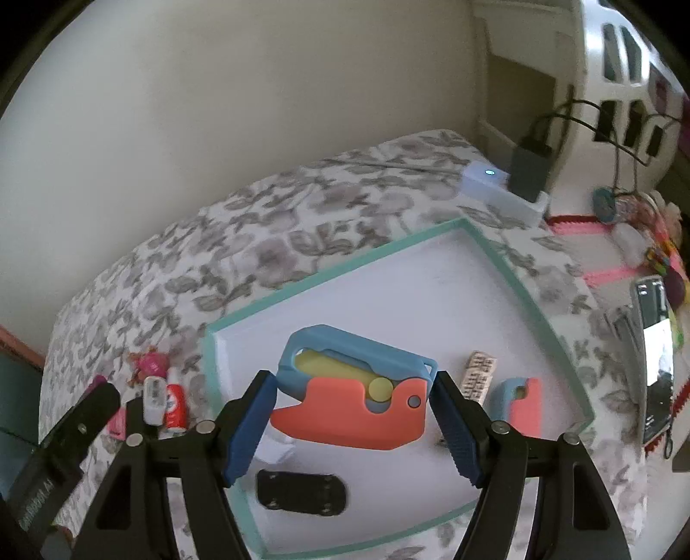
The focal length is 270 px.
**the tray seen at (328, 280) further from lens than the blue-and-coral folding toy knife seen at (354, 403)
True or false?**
True.

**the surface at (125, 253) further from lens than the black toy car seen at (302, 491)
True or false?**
True.

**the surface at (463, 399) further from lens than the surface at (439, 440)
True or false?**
False.

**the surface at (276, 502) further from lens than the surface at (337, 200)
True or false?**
False.

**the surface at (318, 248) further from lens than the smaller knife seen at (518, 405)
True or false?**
True.

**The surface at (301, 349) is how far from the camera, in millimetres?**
116

